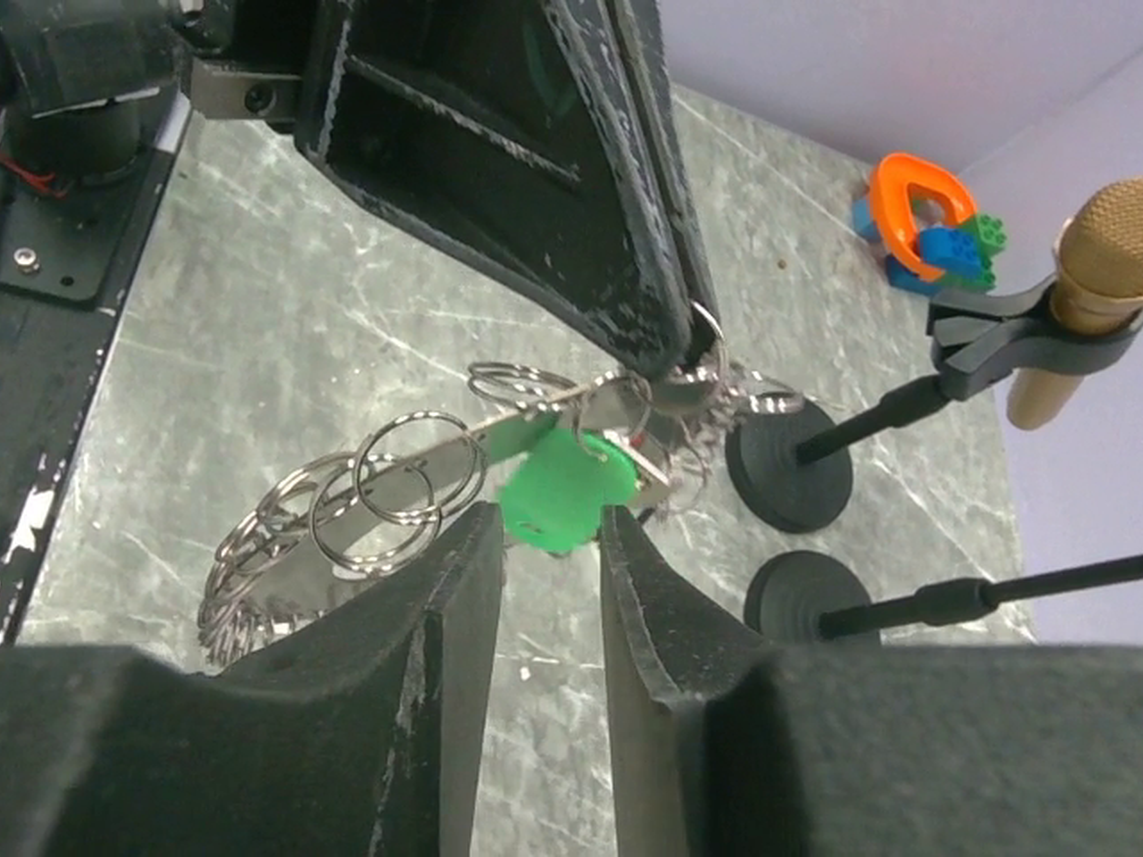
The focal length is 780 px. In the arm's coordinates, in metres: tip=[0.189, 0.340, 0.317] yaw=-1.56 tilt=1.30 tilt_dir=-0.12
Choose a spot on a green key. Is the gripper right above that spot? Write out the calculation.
Green key: pixel (575, 477)
Going straight down, the gripper lands at: (532, 531)
Error right in the image ~ 0.004 m
Error up in the image ~ 0.009 m
Image right, in the arm's axes = (cos(yaw), sin(yaw)) = (cos(-1.56), sin(-1.56)) = (0.011, -1.000)
Image up, in the arm's axes = (-sin(yaw), cos(yaw)) = (1.000, 0.011)
Move = error right * image right + error up * image up = 0.004 * (0.011, -1.000) + 0.009 * (1.000, 0.011) = (0.009, -0.004) m
Target = tip + move = (0.189, 0.340) + (0.009, -0.004) = (0.198, 0.336) m
Length of the move = sqrt(0.009**2 + (-0.004)**2) = 0.010 m
Lined up (within 0.02 m)? 0.010 < 0.02, so yes
